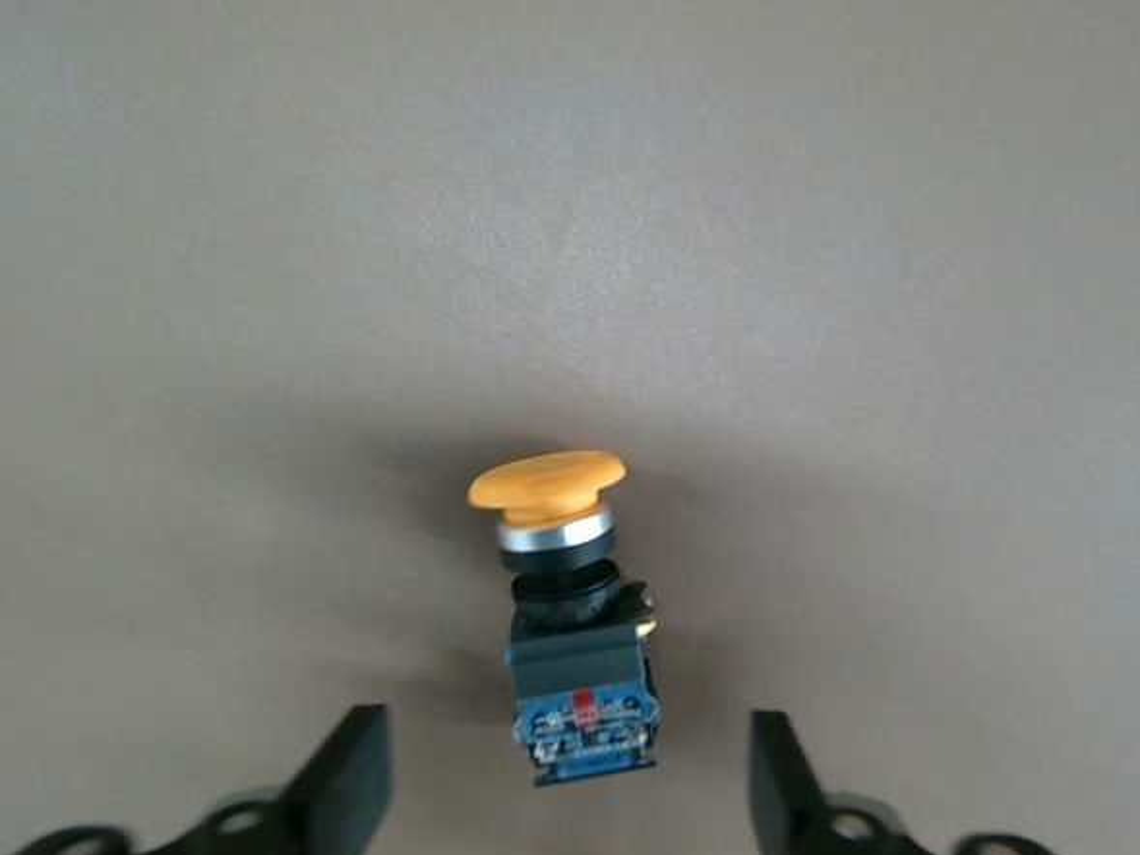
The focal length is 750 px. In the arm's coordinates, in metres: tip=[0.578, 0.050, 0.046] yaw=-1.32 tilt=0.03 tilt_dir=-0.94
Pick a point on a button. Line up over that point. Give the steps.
Button: pixel (560, 602)
Spot straight below the gripper: (576, 708)
Offset right in the picture ~ -0.004 m
Offset up in the picture ~ 0.026 m
Picture right, in the arm's axes = (cos(yaw), sin(yaw)) = (cos(-1.32), sin(-1.32)) = (0.248, -0.969)
Picture up, in the arm's axes = (-sin(yaw), cos(yaw)) = (0.969, 0.248)
Move = offset right * picture right + offset up * picture up = -0.004 * (0.248, -0.969) + 0.026 * (0.969, 0.248) = (0.024, 0.010) m
Target = tip + move = (0.578, 0.050) + (0.024, 0.010) = (0.602, 0.060) m
Length of the move = sqrt(0.024**2 + 0.010**2) = 0.026 m
Lined up before the move (within 0.02 m)? 0.026 >= 0.02, so no
